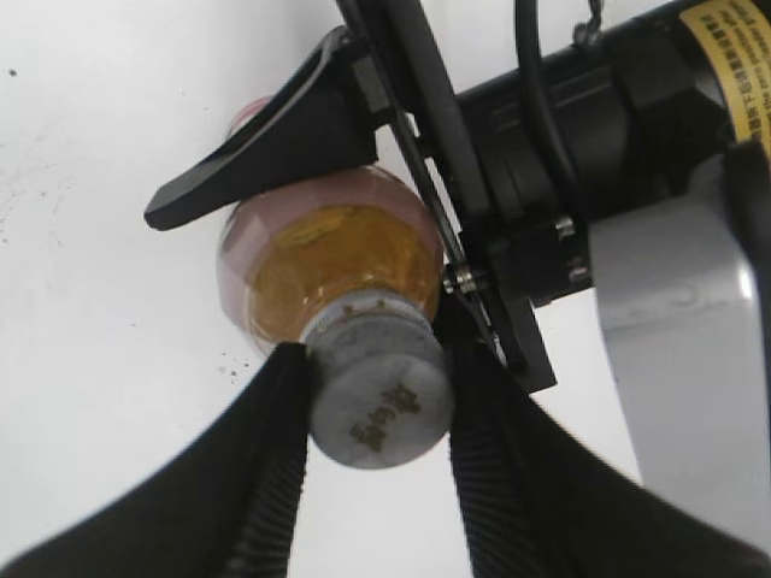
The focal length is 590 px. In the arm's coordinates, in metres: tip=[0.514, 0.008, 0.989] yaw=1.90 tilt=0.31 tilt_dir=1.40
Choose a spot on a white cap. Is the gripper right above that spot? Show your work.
White cap: at (383, 403)
Going straight down, the gripper lands at: (382, 391)
Offset right in the picture ≈ -0.002 m
Offset up in the picture ≈ 0.005 m (as if seen from straight overhead; perspective puts the point's pixel below the landing spot)
Picture right, in the arm's axes = (cos(yaw), sin(yaw)) = (cos(1.90), sin(1.90)) = (-0.323, 0.946)
Picture up, in the arm's axes = (-sin(yaw), cos(yaw)) = (-0.946, -0.323)
Move = offset right × picture right + offset up × picture up = -0.002 × (-0.323, 0.946) + 0.005 × (-0.946, -0.323) = (-0.004, -0.004) m
Target = tip + move = (0.514, 0.008) + (-0.004, -0.004) = (0.510, 0.004) m
Length of the move = √((-0.004)² + (-0.004)²) = 0.006 m
Lined up (within 0.02 m)? 0.006 < 0.02, so yes
